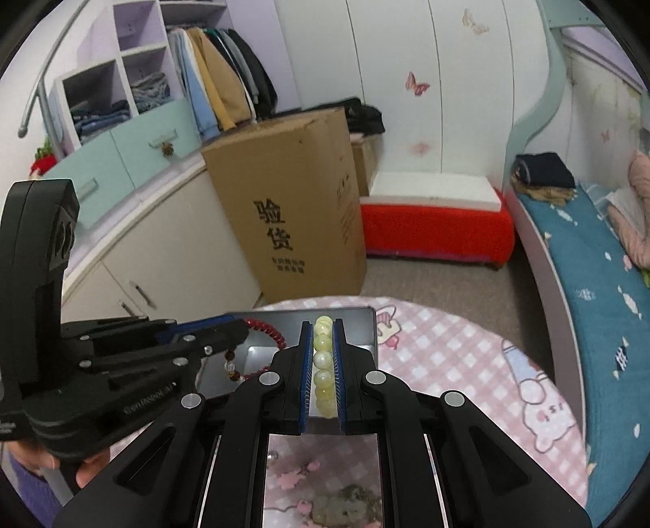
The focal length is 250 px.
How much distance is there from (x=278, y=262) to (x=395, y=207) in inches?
23.01

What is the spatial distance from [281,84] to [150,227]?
3.295 ft

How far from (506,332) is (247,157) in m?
1.247

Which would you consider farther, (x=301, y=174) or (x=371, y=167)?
(x=371, y=167)

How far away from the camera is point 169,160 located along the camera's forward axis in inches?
29.58

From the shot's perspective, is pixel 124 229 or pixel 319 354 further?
pixel 124 229

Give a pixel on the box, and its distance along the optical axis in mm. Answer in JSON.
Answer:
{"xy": [366, 321], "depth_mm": 202}

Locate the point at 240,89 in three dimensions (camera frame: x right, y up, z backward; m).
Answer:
(-0.350, 0.791, -0.846)

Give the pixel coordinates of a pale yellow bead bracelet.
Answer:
(324, 366)

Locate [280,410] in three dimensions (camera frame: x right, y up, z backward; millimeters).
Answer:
(-13, -44, -69)

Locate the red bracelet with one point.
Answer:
(266, 329)

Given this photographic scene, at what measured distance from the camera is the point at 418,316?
0.261 metres

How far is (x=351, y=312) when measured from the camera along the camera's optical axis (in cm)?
20.9

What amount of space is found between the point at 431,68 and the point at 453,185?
0.627m

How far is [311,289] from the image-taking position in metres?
1.086

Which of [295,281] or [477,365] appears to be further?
[295,281]

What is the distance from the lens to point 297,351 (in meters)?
0.098

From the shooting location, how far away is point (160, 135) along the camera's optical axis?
2.229 feet

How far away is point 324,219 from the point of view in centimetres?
81.3

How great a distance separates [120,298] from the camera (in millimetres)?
556
